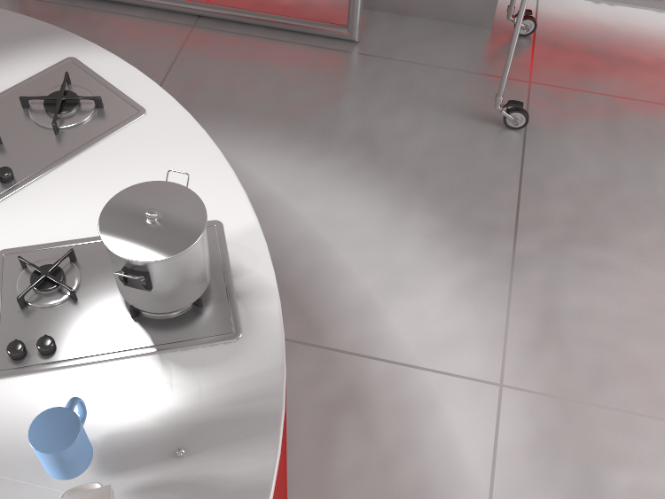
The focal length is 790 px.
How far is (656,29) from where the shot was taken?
11.9ft

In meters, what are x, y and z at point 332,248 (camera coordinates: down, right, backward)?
(0.00, 0.00, -2.74)

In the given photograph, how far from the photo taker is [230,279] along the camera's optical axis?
5.06 feet

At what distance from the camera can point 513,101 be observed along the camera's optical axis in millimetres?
3076

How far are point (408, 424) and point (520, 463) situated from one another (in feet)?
1.10

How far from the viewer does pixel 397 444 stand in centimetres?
229

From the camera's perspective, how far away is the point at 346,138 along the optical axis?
3.09m

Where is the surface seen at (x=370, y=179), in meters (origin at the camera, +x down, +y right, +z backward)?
(-0.26, 0.14, -2.96)

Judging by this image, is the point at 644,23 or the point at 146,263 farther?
the point at 644,23

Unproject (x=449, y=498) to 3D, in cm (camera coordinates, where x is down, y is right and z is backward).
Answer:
(69, 32, -220)

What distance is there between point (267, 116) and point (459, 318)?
1.17 m

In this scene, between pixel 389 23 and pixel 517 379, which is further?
pixel 389 23

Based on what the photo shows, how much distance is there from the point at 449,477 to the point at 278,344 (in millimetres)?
1004

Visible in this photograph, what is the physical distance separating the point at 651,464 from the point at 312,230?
4.29 ft

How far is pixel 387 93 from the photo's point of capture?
3.28 meters

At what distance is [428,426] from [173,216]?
4.11ft

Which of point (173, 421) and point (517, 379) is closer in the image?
point (173, 421)

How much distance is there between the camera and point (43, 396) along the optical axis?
137 cm

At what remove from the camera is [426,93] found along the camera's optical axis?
3.29m

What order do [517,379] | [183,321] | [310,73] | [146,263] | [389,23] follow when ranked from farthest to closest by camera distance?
[389,23]
[310,73]
[517,379]
[183,321]
[146,263]

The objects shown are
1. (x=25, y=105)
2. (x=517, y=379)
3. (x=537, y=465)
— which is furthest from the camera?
(x=517, y=379)

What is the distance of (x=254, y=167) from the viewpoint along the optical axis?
117 inches

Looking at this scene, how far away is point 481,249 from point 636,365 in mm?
630
